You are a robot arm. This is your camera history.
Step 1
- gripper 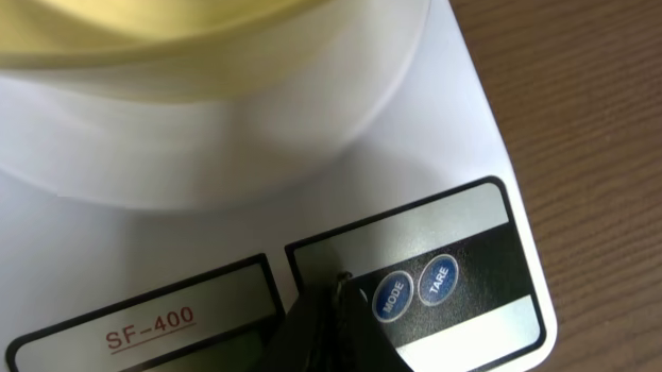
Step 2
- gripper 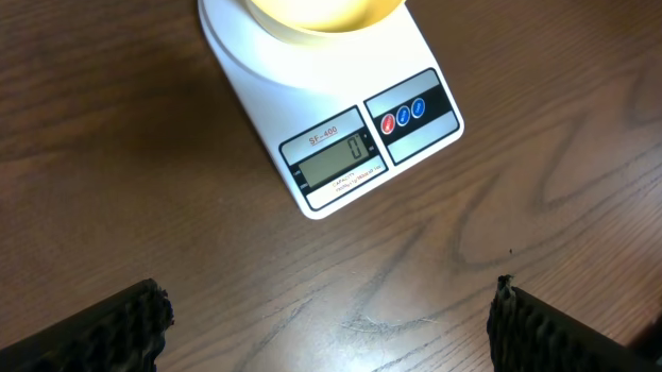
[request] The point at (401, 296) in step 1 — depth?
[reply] Around 3.9 inches.
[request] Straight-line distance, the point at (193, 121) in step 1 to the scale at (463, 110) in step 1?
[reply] About 3.1 inches apart.
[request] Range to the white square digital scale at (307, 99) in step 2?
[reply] I'd say 9.8 inches.
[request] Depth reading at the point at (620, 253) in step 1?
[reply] Approximately 5.1 inches.
